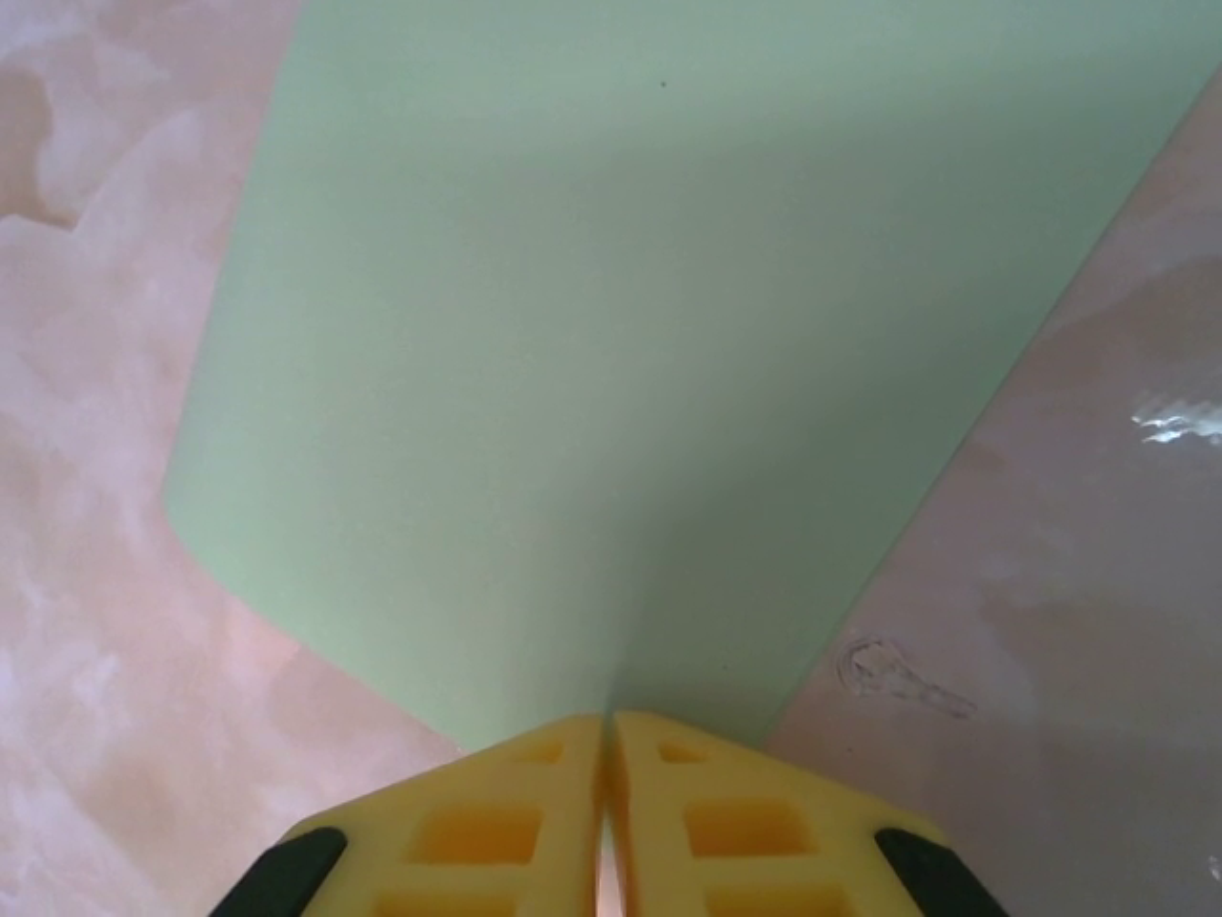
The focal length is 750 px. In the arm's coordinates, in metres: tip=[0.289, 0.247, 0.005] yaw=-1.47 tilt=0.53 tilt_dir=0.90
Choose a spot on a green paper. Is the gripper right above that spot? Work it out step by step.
Green paper: pixel (611, 344)
Going straight down, the gripper lands at: (616, 750)
Offset right in the image ~ 0.001 m
Offset up in the image ~ 0.050 m
Image right, in the arm's axes = (cos(yaw), sin(yaw)) = (cos(-1.47), sin(-1.47)) = (0.101, -0.995)
Image up, in the arm's axes = (-sin(yaw), cos(yaw)) = (0.995, 0.101)
Move = offset right * image right + offset up * image up = 0.001 * (0.101, -0.995) + 0.050 * (0.995, 0.101) = (0.050, 0.004) m
New position = tip + move = (0.289, 0.247) + (0.050, 0.004) = (0.339, 0.251) m
Length of the move = sqrt(0.050**2 + 0.004**2) = 0.050 m
Lined up (within 0.02 m)? 0.050 >= 0.02, so no
